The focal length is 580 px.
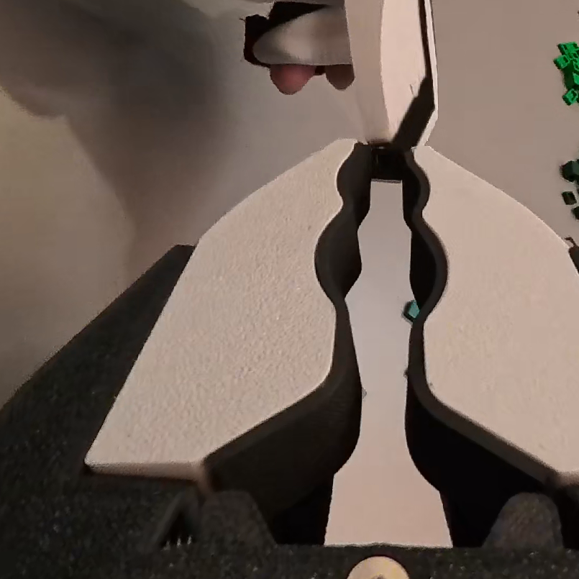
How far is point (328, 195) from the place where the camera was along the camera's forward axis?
0.105 metres

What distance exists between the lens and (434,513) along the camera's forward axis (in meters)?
0.233

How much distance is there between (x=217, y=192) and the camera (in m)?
0.232

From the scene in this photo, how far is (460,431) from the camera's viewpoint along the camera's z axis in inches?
2.69

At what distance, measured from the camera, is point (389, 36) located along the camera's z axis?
0.418 ft

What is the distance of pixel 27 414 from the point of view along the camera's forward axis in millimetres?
78

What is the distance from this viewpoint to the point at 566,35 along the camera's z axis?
1.312ft

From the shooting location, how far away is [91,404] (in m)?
0.077

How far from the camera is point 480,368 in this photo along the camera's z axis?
7.4cm
